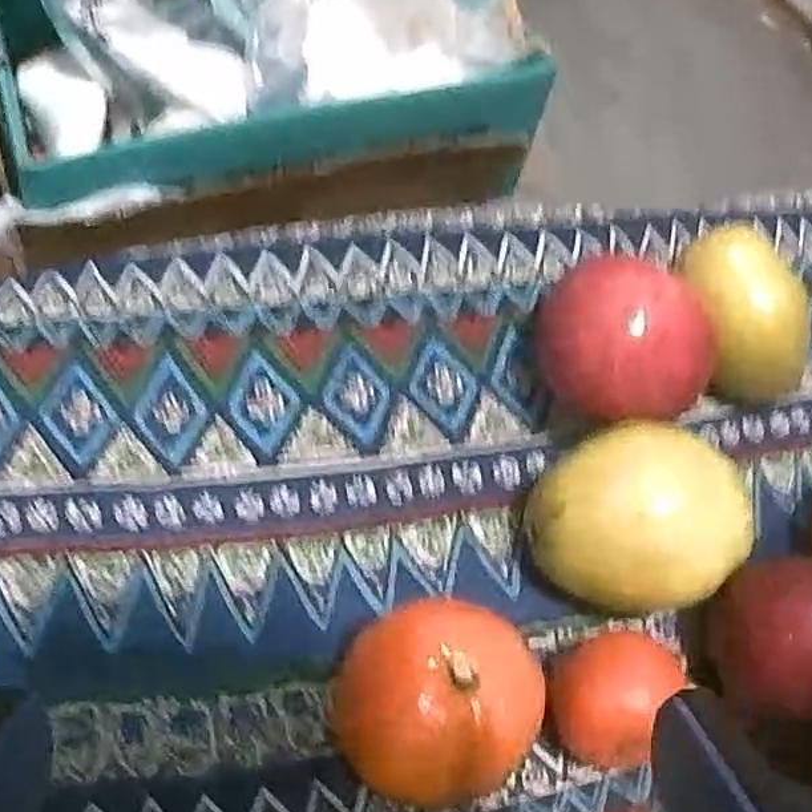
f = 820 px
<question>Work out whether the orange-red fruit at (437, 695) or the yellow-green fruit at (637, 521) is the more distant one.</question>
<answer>That's the yellow-green fruit.</answer>
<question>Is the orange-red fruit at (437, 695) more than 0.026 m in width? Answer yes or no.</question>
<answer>Yes.</answer>
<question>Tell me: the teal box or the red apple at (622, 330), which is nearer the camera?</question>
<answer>Looks like the red apple.</answer>
